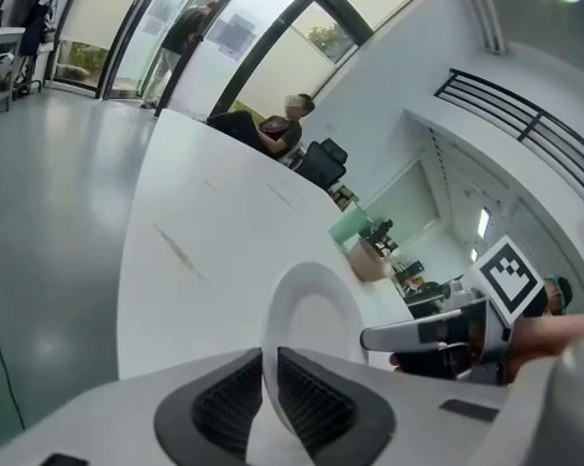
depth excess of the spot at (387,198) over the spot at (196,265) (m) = 3.95
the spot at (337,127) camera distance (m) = 2.67
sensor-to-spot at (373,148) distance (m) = 3.10
